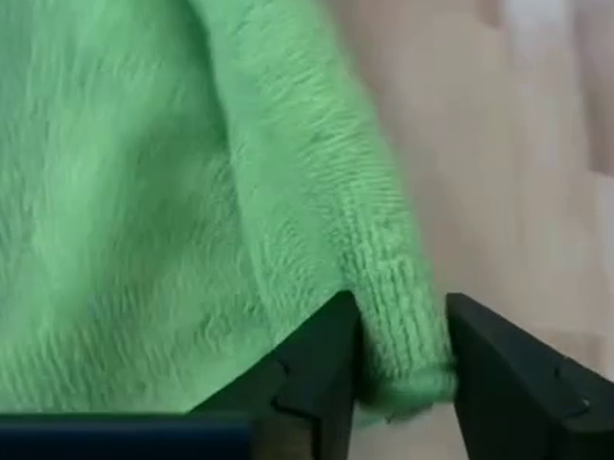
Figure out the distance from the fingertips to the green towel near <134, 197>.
3in

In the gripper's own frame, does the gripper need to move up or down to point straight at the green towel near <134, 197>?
up

